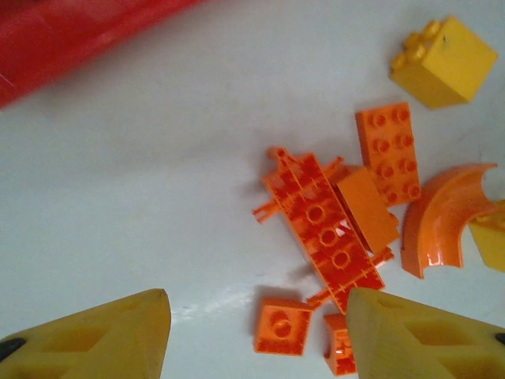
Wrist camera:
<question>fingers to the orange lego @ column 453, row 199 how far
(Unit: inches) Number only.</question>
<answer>6.8</answer>
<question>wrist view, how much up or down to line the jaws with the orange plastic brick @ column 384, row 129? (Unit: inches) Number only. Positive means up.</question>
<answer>+0.9</answer>
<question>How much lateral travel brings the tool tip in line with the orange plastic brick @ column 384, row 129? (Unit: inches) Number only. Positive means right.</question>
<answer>+3.1</answer>
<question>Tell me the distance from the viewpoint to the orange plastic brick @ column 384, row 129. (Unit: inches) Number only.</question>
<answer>7.6</answer>
